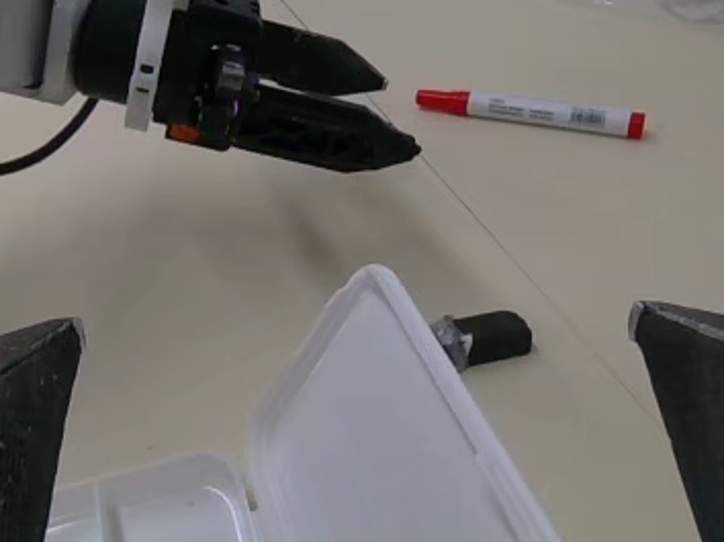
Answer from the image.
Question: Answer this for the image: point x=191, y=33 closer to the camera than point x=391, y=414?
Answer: no

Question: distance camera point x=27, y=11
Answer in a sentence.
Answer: Point x=27, y=11 sits about 30.7 centimetres away.

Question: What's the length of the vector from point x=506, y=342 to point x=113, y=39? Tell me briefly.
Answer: About 20.6 centimetres, straight-line.

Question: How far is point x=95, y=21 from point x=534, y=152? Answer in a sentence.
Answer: The distance is about 28.2 centimetres.

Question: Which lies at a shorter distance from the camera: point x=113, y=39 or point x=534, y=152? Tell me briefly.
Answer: Going with point x=113, y=39.

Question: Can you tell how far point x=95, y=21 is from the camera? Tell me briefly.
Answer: 31.8 centimetres or so.

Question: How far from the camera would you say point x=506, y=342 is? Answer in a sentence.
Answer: It's 34.6 centimetres away.

